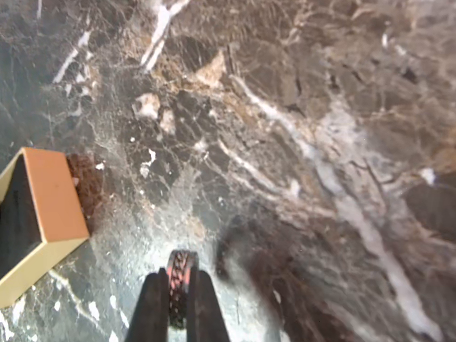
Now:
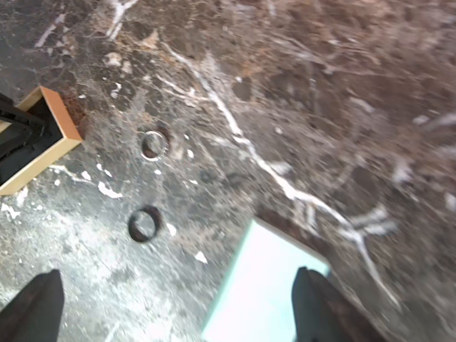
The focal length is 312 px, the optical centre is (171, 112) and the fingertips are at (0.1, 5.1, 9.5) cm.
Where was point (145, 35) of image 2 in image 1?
[202, 62]
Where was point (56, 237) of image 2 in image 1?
out of view
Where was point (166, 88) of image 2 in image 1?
[237, 172]
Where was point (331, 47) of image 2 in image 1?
out of view
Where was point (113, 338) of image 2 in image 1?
out of view
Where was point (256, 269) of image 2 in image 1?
out of view
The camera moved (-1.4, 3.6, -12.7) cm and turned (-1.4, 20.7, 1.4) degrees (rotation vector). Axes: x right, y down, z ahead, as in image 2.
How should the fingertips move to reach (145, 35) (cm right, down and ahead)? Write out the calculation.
In image 1: (202, 62)
Lens distortion: small
Without the rotation = (202, 62) rotated by (1.4, -20.7, -1.4) degrees = (86, 53)
Parallax in x = 86 - 145 = -59 px
Pixels from centre = 86 - 171 = -85 px
Depth = (focal length * move right - pixels from centre * move ahead) / parallax = (312 * (-1.4) - (-85) * (-12.7)) / (-59) = (-436.8 - 1079.5) / (-59) = -1516.3 / (-59) = 25.7 cm
Right of the camera ~ -2.1 cm
Down from the camera ~ -5.9 cm
Offset = (right, down, depth) - fingertips = (-2.1, -5.9, 25.7) - (0.1, 5.1, 9.5) = (-2.2, -11.0, 16.2) cm
Between the fingers? no
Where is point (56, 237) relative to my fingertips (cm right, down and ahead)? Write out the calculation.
In image 1: out of view, so can't triangulate
Depth ~ 25.0 cm
Right of the camera ~ -9.2 cm
Down from the camera ~ 9.3 cm
Offset = (right, down, depth) - fingertips = (-9.2, 9.3, 25.0) - (0.1, 5.1, 9.5) = (-9.3, 4.2, 15.5) cm
Between the fingers? no
